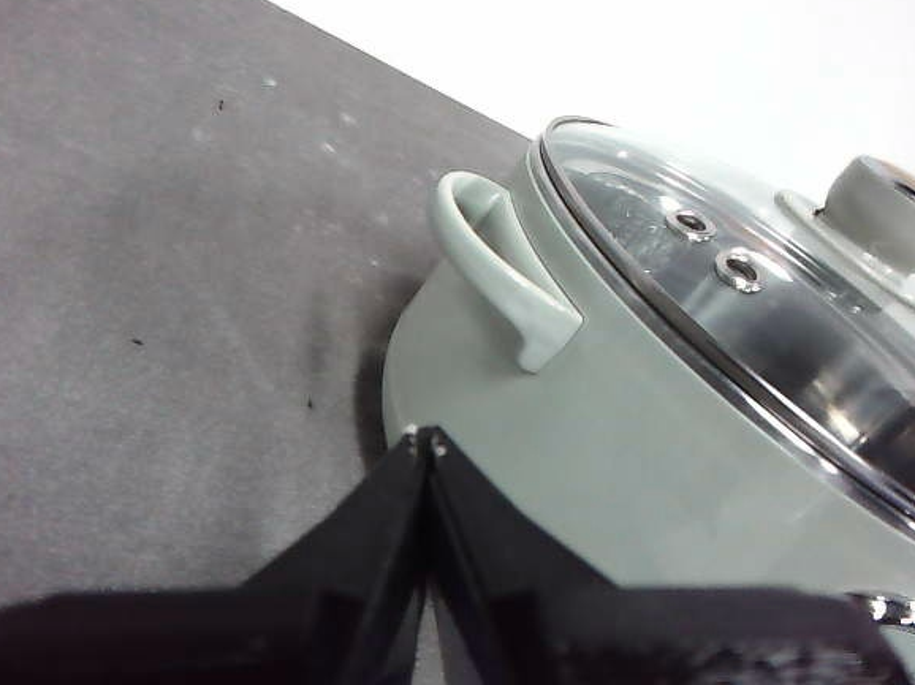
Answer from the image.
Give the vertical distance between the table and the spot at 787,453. 13.2 centimeters.
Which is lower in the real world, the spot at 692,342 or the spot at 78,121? The spot at 78,121.
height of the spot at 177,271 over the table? 0.0 centimeters.
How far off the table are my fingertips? 11.8 centimeters.
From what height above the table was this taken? 20.2 centimeters.
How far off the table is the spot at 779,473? 12.7 centimeters.
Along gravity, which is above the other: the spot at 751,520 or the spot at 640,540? The spot at 751,520.
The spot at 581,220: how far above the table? 13.7 centimeters.
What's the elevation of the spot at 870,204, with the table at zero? 18.1 centimeters.
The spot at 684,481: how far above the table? 10.8 centimeters.
